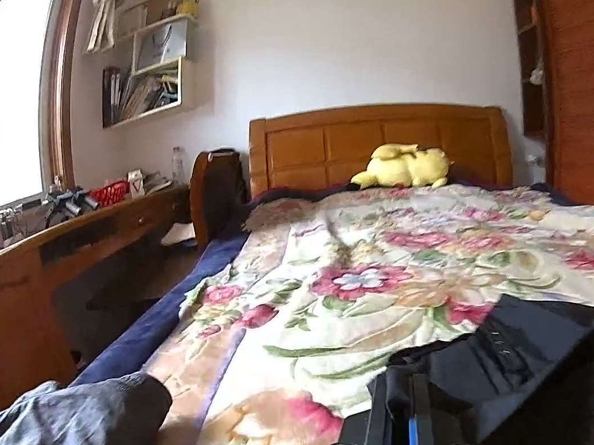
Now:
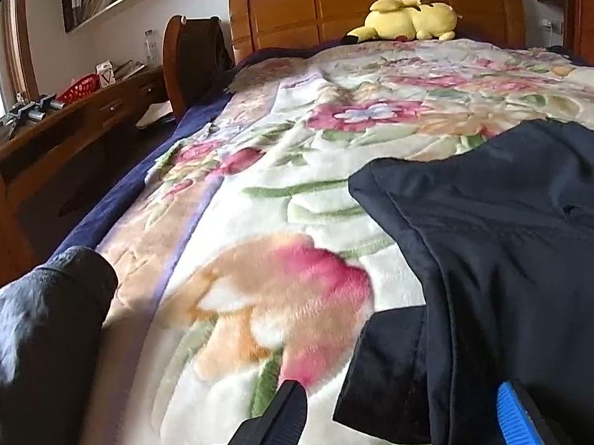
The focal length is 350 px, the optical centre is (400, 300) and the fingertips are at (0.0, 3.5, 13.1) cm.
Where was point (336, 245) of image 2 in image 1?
[326, 401]
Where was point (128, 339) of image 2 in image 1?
[180, 442]
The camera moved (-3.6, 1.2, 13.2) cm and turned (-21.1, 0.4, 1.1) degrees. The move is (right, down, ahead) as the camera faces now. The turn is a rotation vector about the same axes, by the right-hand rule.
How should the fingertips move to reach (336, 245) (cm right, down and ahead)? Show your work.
Same point in image 1: (326, 401)
Lens distortion: too large to triangulate
Depth by eye ≈ 24.6 cm
Right of the camera = (x - centre x) · depth / focal length = (336 - 400) · 24.6 / 350 = -4.5 cm
Down from the camera = (y - centre y) · depth / focal length = (245 - 300) · 24.6 / 350 = -3.9 cm
Offset = (right, down, depth) - fingertips = (-4.5, -3.9, 24.6) - (0.0, 3.5, 13.1) = (-4.5, -7.4, 11.5) cm
Would the fingertips close on that exact spot? no
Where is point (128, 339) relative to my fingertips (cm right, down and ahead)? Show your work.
Same point in image 1: (180, 442)
Lens distortion: too large to triangulate
Depth by eye ≈ 19.4 cm
Right of the camera ≈ -19.6 cm
Down from the camera ≈ 2.9 cm
Offset = (right, down, depth) - fingertips = (-19.6, 2.9, 19.4) - (0.0, 3.5, 13.1) = (-19.6, -0.6, 6.3) cm
Would the fingertips close on that exact spot? no
